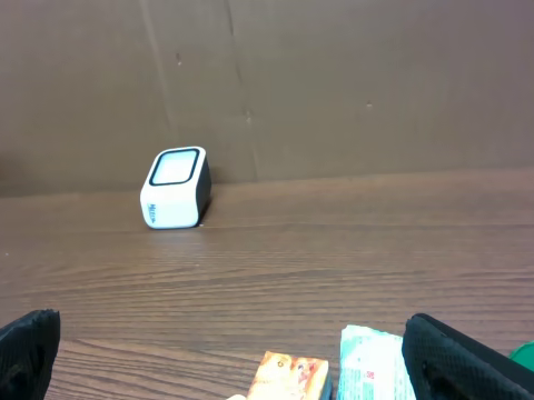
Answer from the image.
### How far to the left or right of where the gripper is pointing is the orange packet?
Something like 1.6 inches right.

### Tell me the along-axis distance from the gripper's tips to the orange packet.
That'd be 4.3 inches.

